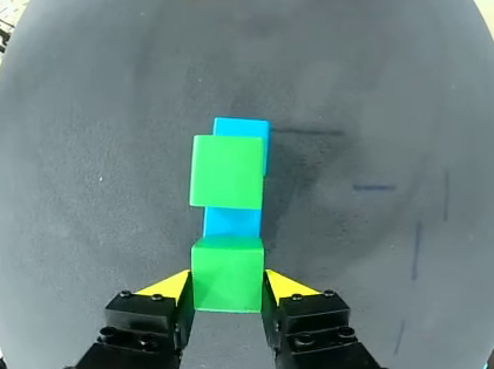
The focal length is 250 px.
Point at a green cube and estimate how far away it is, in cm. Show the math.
Location: (227, 163)
Opposite edges: (191, 170), (263, 173)
Size in pixels = sqrt((263 - 191)**2 + (173 - 170)**2) = 72 px
Actual size ~ 3.0 cm
Depth = focal length * actual size / size in pixels = 250 * 3.0 / 72 = 10.4 cm
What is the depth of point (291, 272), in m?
0.153
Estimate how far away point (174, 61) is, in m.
0.167
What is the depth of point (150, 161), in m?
0.163
